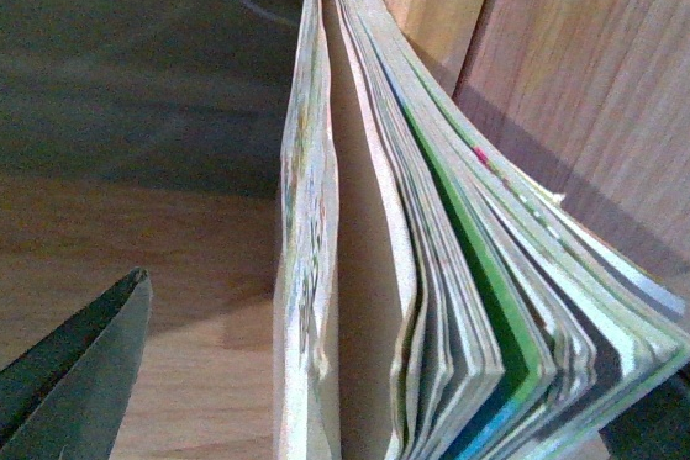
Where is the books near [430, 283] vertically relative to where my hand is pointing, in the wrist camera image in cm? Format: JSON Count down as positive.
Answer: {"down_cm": -1.8}
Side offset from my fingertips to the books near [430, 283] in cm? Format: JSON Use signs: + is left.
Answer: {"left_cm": -1.1}
